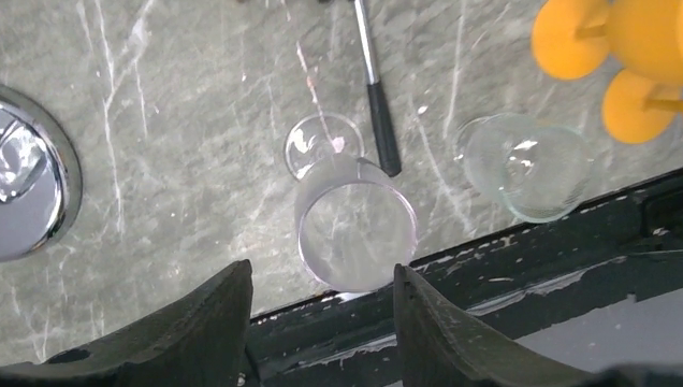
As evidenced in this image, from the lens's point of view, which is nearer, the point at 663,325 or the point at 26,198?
the point at 26,198

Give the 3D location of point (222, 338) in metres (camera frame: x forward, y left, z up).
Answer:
(0.113, 0.029, -0.036)

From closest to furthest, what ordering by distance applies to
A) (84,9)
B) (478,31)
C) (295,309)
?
(84,9), (478,31), (295,309)

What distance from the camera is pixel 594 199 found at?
451mm

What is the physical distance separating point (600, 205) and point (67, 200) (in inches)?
18.98

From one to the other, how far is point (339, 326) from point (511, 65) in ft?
0.936

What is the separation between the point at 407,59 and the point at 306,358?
29.4cm

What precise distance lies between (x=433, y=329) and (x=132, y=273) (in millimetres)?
385

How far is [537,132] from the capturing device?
0.398m

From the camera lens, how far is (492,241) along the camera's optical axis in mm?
445

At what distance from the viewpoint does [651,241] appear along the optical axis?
0.452 m

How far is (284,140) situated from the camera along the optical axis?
0.397 metres

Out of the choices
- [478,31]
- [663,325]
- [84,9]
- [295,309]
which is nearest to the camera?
[84,9]

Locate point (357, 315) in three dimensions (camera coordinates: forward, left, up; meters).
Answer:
(0.448, -0.015, -0.119)

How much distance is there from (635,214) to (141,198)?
18.33 inches

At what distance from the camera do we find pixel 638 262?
0.466 metres

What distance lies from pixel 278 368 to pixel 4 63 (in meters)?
0.348

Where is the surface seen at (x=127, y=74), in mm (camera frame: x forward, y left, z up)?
(370, 169, 93)

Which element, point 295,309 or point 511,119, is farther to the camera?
point 295,309

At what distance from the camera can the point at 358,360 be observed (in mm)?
458

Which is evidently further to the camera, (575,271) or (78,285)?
(575,271)

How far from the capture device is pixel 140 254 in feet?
1.341

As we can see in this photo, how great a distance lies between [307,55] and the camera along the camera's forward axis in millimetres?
382
